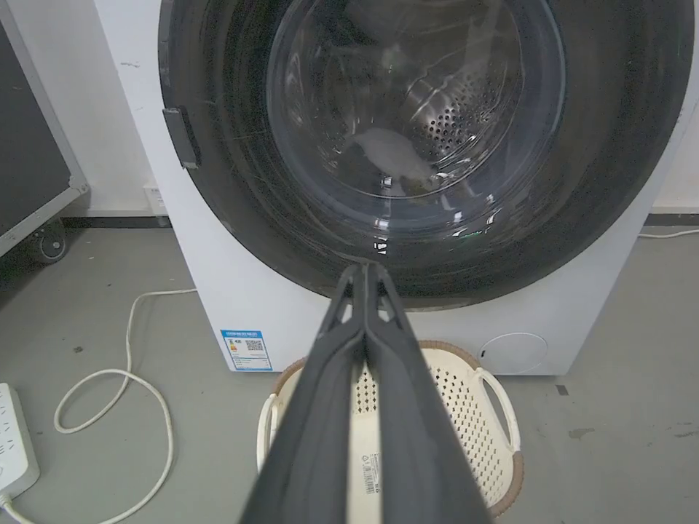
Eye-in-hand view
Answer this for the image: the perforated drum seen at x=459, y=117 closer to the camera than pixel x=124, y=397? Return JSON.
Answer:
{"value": true}
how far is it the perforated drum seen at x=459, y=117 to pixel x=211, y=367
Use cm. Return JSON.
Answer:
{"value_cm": 64.2}
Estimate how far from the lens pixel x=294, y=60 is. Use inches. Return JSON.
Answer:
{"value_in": 14.4}
